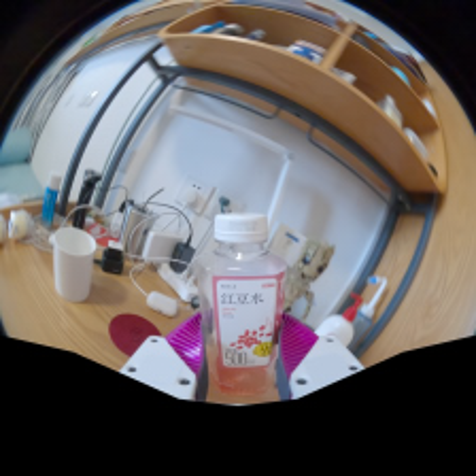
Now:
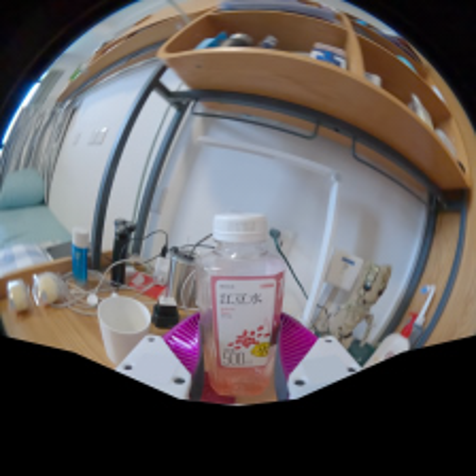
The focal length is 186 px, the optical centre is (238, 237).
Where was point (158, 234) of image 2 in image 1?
[120, 190]
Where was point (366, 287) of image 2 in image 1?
[305, 261]
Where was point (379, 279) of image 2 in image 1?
[319, 254]
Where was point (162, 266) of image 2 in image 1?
[118, 220]
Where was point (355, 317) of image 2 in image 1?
[294, 291]
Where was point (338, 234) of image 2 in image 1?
[286, 212]
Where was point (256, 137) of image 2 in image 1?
[225, 113]
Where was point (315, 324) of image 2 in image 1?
hidden
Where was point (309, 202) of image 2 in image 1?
[261, 178]
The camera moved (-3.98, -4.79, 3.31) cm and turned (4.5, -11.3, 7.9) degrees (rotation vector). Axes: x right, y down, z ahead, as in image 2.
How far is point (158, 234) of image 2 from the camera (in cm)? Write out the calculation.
Same point in image 1: (120, 190)
Lens distortion: too large to triangulate
Depth by eye: about 52.1 cm
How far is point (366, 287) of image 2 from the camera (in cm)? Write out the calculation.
Same point in image 1: (305, 261)
Lens distortion: too large to triangulate
Depth by eye: about 28.3 cm
